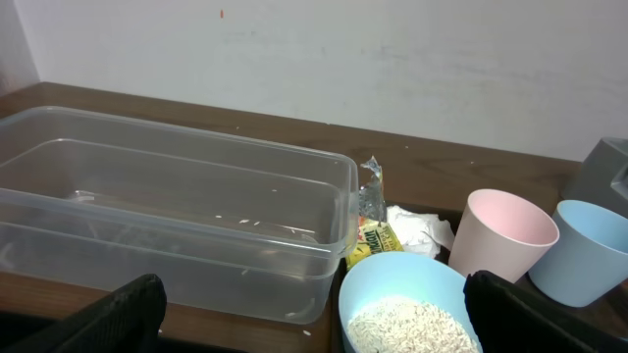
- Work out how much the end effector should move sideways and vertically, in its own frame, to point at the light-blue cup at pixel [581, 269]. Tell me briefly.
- Shift 23.5 centimeters right and 12.4 centimeters down.
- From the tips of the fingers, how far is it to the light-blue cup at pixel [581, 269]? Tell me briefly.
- Distance is 30.3 centimeters.
